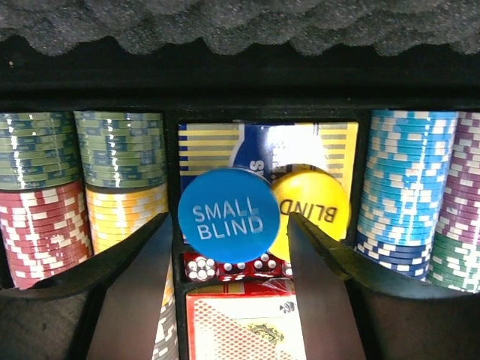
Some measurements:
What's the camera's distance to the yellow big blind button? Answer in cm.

Its depth is about 16.3 cm.

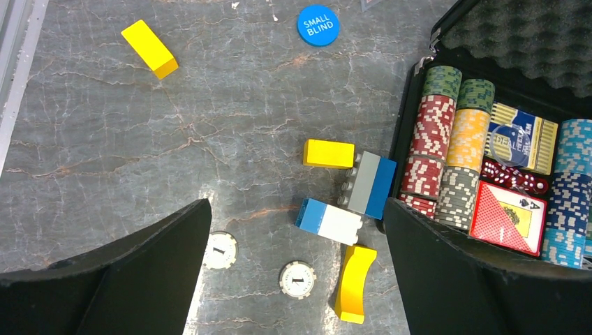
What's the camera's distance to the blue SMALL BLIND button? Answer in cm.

Its depth is about 35.3 cm.

